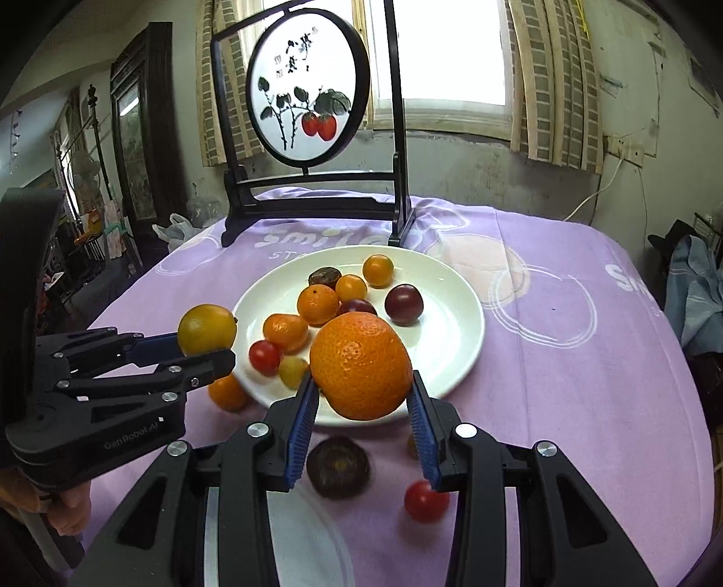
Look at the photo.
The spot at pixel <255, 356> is 1.2 in above the table.
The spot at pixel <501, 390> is 0.0 in above the table.
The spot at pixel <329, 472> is 0.7 in above the table.
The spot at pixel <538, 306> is 0.0 in above the table.
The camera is 8.0 in above the table.
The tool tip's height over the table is 3.6 in.
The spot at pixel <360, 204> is 1.4 in above the table.
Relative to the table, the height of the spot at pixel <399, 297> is 1.2 in.
